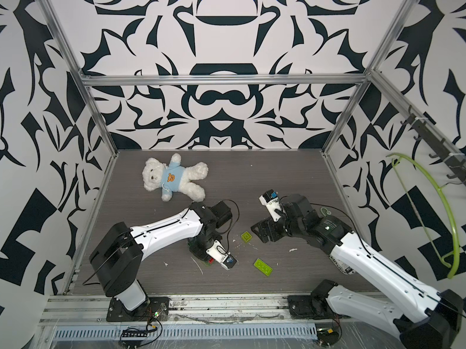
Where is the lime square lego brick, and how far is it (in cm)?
(246, 236), 90.2 cm
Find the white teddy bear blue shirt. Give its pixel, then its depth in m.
(170, 178), 1.009 m
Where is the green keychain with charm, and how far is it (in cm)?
(324, 212), 99.8 cm
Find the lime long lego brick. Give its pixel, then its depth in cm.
(261, 266), 84.2 cm
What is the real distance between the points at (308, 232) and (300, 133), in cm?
77.2
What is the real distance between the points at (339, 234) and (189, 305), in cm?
54.3
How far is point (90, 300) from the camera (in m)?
0.782
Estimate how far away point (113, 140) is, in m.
1.214
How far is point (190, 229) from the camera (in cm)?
55.0
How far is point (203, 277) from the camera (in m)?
0.825
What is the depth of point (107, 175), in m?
1.188
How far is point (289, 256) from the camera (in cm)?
87.7
